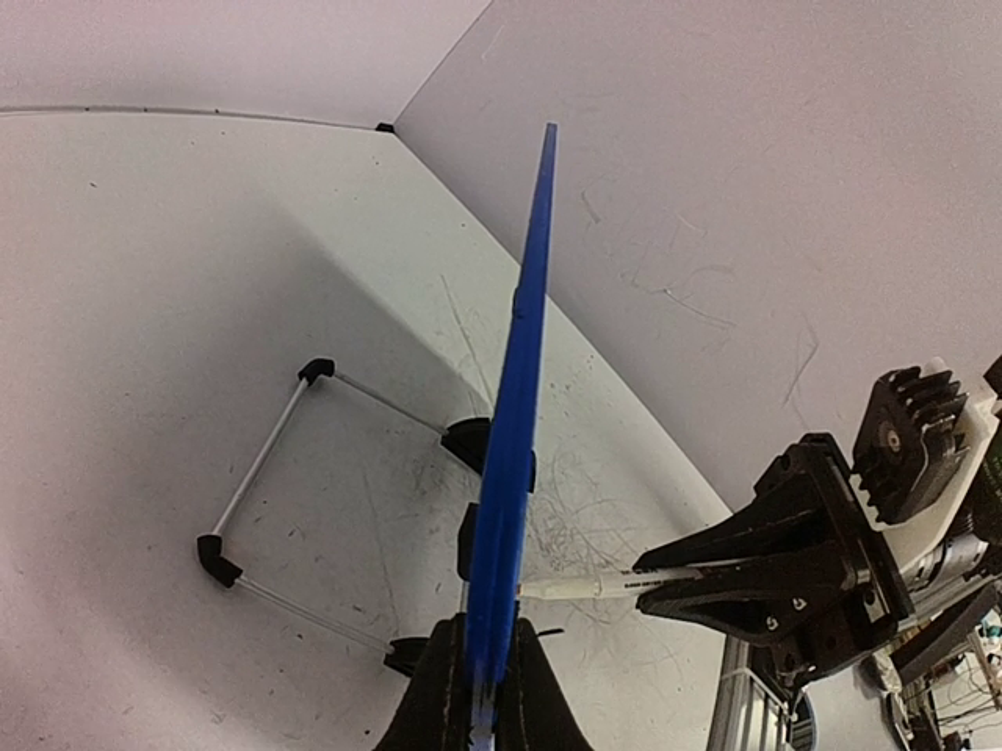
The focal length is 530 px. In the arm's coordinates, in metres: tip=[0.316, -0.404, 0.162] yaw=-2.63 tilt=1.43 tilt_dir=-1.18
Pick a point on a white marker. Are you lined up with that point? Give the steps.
White marker: pixel (606, 585)
Where the gripper would land if lowered vertically: (249, 735)
Error right in the image ≈ 0.084 m
Error up in the image ≈ 0.055 m
Image right, in the arm's axes = (cos(yaw), sin(yaw)) = (cos(-2.63), sin(-2.63)) = (-0.872, -0.490)
Image up, in the arm's axes = (-sin(yaw), cos(yaw)) = (0.490, -0.872)
Move = error right · image right + error up · image up = 0.084 · (-0.872, -0.490) + 0.055 · (0.490, -0.872) = (-0.046, -0.089) m
New position = tip + move = (0.316, -0.404) + (-0.046, -0.089) = (0.270, -0.493) m
Length of the move = √((-0.046)² + (-0.089)²) = 0.100 m
Lined up (within 0.02 m)? 0.100 ≥ 0.02, so no
